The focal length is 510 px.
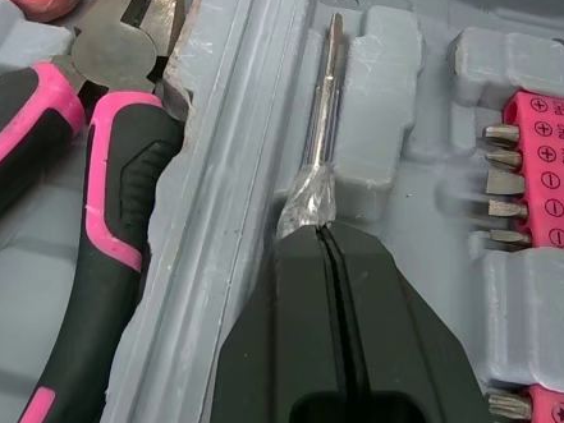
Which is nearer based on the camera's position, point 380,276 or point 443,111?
point 380,276

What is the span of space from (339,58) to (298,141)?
3.2 cm

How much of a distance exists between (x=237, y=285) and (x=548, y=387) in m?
0.07

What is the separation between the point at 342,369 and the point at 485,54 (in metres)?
0.11

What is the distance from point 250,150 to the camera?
11.8 centimetres

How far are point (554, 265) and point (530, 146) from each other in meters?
0.03

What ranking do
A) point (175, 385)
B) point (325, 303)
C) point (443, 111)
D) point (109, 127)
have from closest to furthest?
1. point (325, 303)
2. point (175, 385)
3. point (109, 127)
4. point (443, 111)

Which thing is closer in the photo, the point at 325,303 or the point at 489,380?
the point at 325,303

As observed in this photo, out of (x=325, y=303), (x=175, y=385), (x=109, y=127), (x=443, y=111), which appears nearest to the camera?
(x=325, y=303)

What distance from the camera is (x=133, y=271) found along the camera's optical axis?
0.11 metres

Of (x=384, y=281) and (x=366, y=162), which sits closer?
(x=384, y=281)

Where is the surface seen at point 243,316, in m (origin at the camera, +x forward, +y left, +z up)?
(0.071, 0.006, -0.015)

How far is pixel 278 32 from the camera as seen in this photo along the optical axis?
13.6 cm

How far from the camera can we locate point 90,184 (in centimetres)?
11.2

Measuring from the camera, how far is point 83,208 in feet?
0.37

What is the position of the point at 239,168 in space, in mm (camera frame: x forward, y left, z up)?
(116, 10, 10)

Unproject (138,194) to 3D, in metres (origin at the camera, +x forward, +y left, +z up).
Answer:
(0.115, 0.033, 0.004)

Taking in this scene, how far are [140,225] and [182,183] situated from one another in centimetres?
1.4

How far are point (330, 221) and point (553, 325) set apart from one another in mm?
52

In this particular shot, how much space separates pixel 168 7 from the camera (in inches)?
5.58

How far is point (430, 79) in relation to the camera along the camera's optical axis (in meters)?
0.14

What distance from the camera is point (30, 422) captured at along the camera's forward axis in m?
0.09

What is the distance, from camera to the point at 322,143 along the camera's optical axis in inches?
4.93
